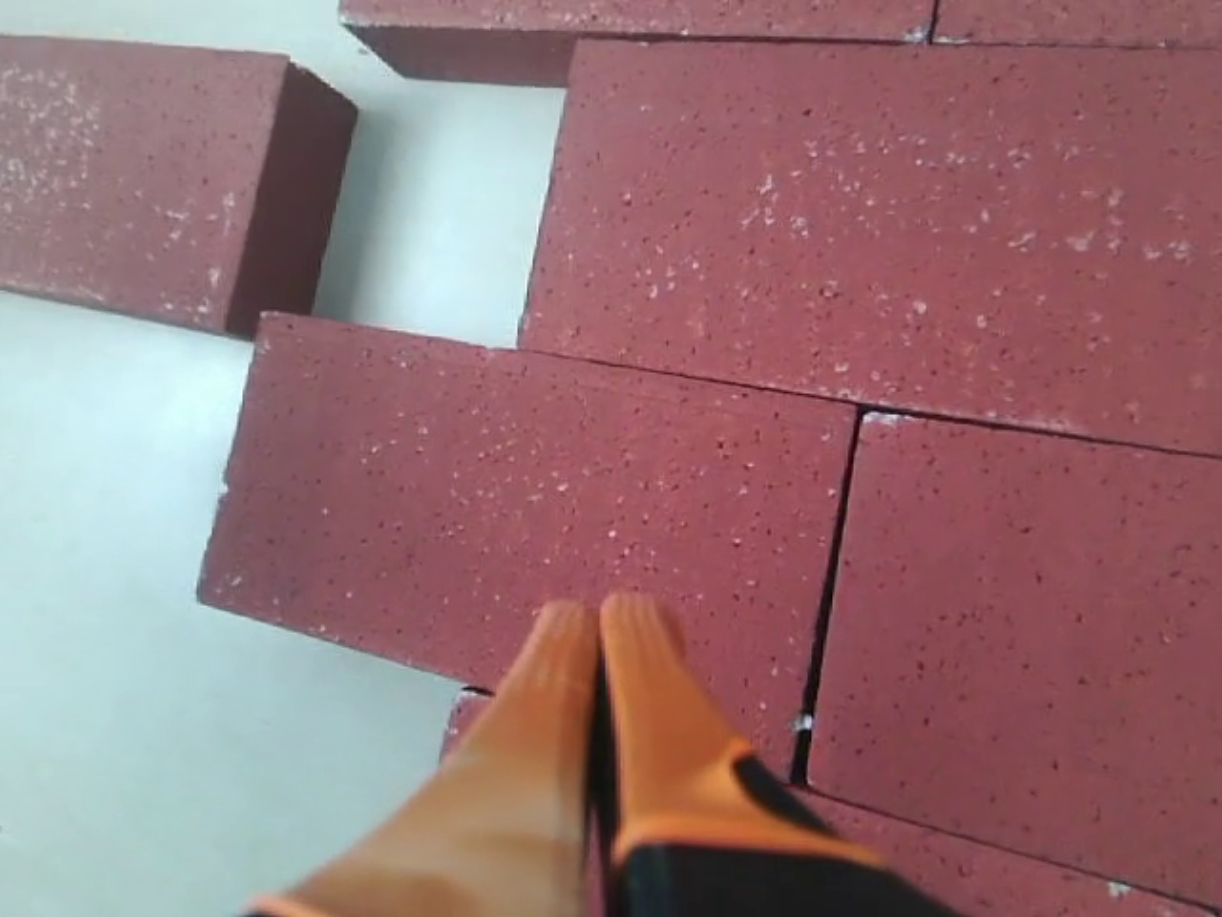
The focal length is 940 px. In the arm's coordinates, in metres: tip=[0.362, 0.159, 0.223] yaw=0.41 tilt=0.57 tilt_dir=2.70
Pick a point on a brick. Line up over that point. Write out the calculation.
Brick: pixel (163, 199)
Spot straight below the gripper: (833, 561)
Error right in the image ≈ -0.290 m
Error up in the image ≈ 0.143 m
Image right, in the arm's axes = (cos(yaw), sin(yaw)) = (cos(0.41), sin(0.41)) = (0.917, 0.399)
Image up, in the arm's axes = (-sin(yaw), cos(yaw)) = (-0.399, 0.917)
Move = error right × image right + error up × image up = -0.290 × (0.917, 0.399) + 0.143 × (-0.399, 0.917) = (-0.323, 0.015) m
New position = tip + move = (0.362, 0.159) + (-0.323, 0.015) = (0.039, 0.174) m
Distance to move = √((-0.323)² + 0.015²) = 0.323 m
Lined up before moving (within 0.02 m)? 0.323 ≥ 0.02, so no
